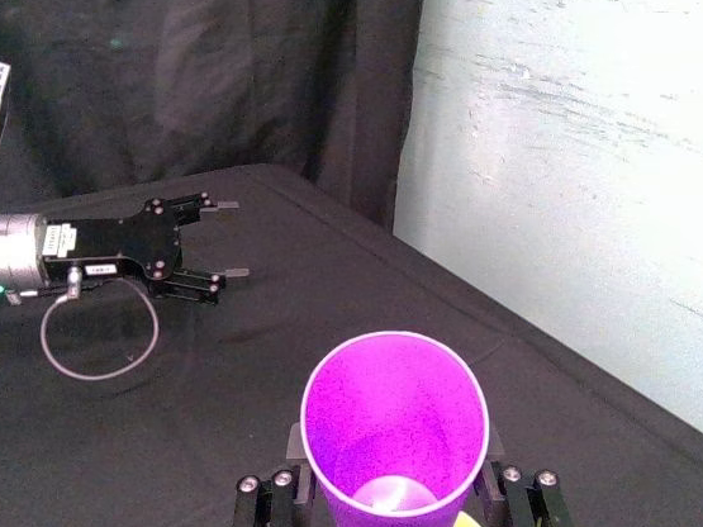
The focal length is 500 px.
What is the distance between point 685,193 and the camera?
0.593 meters

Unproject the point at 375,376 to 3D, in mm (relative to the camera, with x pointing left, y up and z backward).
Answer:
(-9, -41, -179)

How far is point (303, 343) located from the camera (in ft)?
1.574

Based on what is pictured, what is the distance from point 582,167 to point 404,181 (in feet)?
1.367

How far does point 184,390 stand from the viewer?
423 mm

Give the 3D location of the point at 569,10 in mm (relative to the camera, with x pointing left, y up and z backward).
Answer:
(-288, 334, -663)

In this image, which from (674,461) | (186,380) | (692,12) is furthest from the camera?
(692,12)

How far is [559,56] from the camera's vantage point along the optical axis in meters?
0.691

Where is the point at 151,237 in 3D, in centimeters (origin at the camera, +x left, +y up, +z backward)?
(15.7, 2.0, -39.5)

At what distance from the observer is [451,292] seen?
1.841 ft

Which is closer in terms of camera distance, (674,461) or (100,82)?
(674,461)

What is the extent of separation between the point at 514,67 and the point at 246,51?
0.409 meters

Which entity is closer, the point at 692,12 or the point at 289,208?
the point at 692,12

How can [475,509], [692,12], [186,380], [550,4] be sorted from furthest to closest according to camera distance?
[550,4], [692,12], [186,380], [475,509]

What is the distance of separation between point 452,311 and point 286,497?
404 millimetres

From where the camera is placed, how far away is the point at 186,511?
0.329 m

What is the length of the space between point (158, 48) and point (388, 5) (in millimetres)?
351

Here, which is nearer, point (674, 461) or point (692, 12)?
point (674, 461)

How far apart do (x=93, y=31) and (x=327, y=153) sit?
0.412m

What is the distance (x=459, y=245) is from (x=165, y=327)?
62.0 cm

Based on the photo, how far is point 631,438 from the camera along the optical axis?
0.385 metres

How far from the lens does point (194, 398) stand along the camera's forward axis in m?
0.416

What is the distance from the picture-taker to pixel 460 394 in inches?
6.60
